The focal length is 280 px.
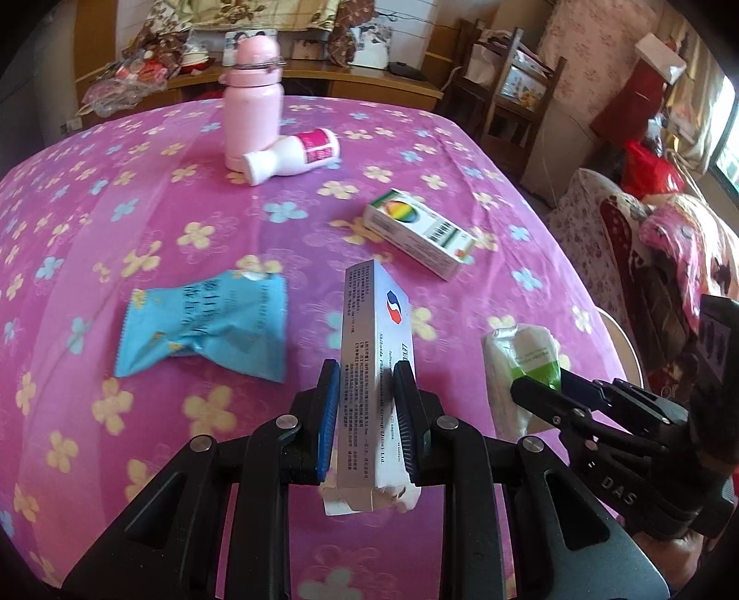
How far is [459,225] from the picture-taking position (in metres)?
0.32

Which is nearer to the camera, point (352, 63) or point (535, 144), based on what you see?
point (352, 63)

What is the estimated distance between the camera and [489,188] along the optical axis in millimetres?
409

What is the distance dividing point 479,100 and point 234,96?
4.322ft

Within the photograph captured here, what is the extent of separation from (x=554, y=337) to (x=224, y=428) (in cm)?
30.8

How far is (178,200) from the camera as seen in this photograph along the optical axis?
0.831 ft

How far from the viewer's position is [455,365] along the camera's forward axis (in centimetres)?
21.0

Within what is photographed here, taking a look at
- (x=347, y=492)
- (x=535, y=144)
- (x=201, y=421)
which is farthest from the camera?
(x=535, y=144)

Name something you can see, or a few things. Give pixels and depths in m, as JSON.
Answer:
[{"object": "green-and-white soft packet", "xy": [522, 365], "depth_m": 0.159}, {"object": "crumpled blue foil sachet", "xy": [203, 330], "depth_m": 0.153}, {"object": "white bottle", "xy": [293, 157], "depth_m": 0.280}, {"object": "slim white-and-grey cardboard carton", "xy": [374, 393], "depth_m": 0.111}, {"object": "pink flowered tablecloth", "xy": [139, 194], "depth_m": 0.248}, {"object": "tall pink flask", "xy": [253, 106], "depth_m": 0.232}]

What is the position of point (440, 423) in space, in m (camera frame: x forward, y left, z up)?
(0.078, -0.022, -0.036)

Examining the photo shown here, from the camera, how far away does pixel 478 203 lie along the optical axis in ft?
1.20

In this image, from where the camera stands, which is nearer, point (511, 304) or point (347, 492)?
point (347, 492)

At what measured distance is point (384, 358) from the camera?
0.407ft

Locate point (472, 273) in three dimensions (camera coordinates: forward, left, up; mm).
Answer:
(274, -108, 28)

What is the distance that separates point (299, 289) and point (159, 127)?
496 millimetres

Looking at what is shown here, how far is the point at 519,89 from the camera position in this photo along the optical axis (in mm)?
966

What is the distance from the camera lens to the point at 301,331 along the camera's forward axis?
0.658 feet

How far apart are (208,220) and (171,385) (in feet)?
0.54
